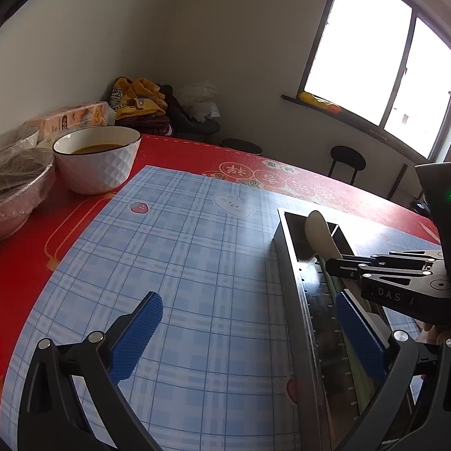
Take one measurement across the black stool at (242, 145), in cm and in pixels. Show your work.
Real span ≈ 22.4 cm
Endpoints: (221, 140), (262, 150)
Apparent span = √((262 − 221)² + (150 − 140)²) = 42 px
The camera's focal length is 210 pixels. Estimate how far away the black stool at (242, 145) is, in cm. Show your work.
Distance from the camera = focal length × real span / apparent span = 210 × 22.4 / 42 = 112.0 cm
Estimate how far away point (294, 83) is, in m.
0.97
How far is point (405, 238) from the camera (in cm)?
41.8
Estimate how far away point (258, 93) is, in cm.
100.9
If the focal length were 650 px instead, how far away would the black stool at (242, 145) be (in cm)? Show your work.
Distance from the camera = focal length × real span / apparent span = 650 × 22.4 / 42 = 346.7 cm
